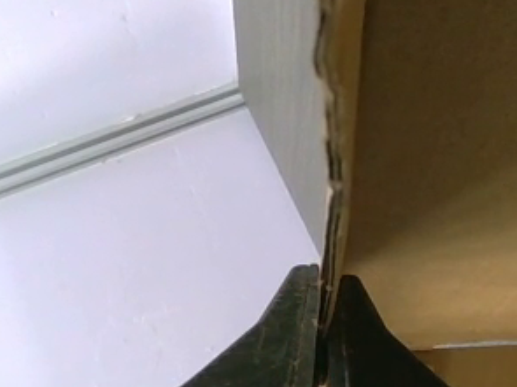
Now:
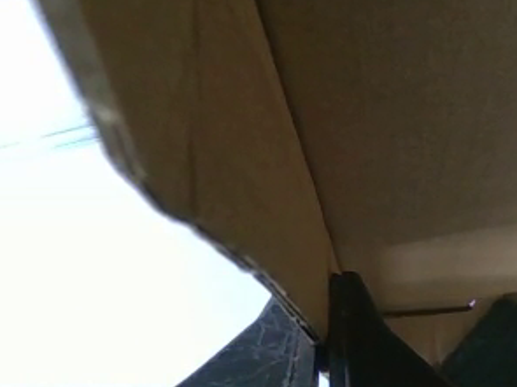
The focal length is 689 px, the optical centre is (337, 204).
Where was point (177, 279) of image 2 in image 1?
[38, 361]
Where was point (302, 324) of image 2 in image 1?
on the gripper
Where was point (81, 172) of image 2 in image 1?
out of view
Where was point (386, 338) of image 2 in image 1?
on the gripper
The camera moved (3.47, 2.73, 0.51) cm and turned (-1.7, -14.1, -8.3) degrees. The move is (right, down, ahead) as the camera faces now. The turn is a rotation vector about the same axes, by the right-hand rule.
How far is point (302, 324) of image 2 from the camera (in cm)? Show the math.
In image 1: it moves with the camera, so can't triangulate
Estimated depth: about 10.5 cm
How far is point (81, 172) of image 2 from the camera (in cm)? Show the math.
In image 1: out of view, so can't triangulate
Estimated depth: about 92.2 cm
